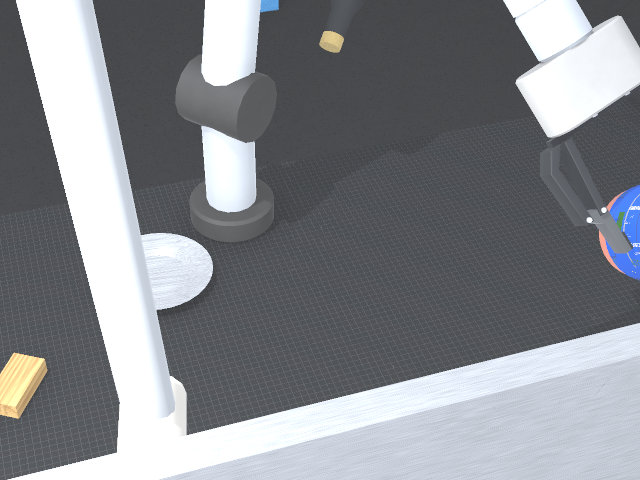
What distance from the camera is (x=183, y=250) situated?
134.3cm

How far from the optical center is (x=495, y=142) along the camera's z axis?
155.0 cm

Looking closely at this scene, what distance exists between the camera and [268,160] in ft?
8.374

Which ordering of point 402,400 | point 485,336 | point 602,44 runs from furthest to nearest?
point 485,336 > point 602,44 > point 402,400

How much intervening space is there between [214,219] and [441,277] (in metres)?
0.299

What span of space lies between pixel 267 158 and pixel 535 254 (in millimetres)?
1282

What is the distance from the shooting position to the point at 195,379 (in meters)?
1.191

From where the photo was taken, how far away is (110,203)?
2.598ft

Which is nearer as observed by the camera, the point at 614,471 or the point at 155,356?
the point at 614,471

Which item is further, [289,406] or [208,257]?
[208,257]

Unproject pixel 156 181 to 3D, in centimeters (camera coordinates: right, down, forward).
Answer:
(-38.5, -13.8, 248.3)

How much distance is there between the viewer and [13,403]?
113.6 centimetres

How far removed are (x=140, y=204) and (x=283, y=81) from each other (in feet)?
4.762

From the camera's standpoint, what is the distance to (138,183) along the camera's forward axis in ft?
8.126

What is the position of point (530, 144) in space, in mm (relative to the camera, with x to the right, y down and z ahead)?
(309, -140, 1548)

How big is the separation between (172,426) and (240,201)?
0.455m

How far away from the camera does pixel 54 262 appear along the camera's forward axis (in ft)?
4.390
